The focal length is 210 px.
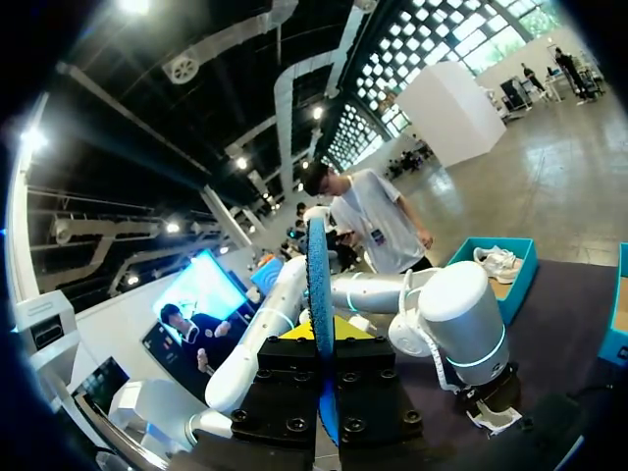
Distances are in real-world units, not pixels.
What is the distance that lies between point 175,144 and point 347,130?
5.757 metres

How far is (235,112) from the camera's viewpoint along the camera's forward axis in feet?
12.572

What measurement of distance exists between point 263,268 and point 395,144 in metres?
6.147

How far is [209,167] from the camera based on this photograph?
481.9 cm

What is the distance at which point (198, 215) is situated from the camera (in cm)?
576.3

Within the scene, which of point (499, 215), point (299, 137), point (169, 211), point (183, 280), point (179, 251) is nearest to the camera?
point (183, 280)

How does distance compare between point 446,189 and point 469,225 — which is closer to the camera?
point 469,225

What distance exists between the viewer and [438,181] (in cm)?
484.8

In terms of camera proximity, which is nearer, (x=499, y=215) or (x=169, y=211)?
(x=499, y=215)

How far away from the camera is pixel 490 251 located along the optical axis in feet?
2.237

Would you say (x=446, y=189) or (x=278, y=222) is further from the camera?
(x=278, y=222)

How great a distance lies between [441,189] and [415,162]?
271.4 cm

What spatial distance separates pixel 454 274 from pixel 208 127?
5.216m

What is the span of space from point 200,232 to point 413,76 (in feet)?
26.675

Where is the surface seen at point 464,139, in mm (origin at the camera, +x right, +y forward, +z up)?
(3552, 4029, 2637)

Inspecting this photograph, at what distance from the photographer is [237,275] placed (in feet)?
17.221

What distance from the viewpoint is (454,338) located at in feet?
0.592

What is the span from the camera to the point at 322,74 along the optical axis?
14.066 ft

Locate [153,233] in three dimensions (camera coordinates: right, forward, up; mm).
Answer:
(-4903, 4274, 230)

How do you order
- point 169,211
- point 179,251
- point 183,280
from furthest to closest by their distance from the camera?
1. point 179,251
2. point 169,211
3. point 183,280

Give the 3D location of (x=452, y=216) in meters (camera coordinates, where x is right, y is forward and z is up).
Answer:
(2.100, 3.008, 0.418)

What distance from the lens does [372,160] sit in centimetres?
698.6

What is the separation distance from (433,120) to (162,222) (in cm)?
809.1
